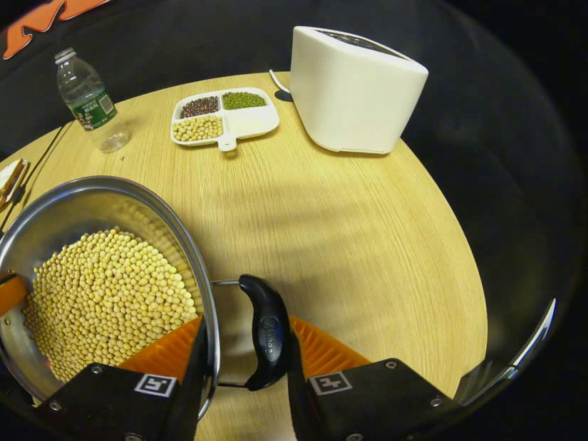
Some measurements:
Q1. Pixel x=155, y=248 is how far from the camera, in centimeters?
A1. about 18 cm

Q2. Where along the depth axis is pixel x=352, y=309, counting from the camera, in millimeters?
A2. about 198 mm

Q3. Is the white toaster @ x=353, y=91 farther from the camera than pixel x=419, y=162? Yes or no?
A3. no

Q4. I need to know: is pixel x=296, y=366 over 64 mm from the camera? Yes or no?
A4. yes

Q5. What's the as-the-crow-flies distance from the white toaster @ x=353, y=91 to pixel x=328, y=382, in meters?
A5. about 0.27 m

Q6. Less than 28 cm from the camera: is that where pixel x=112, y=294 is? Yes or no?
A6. yes

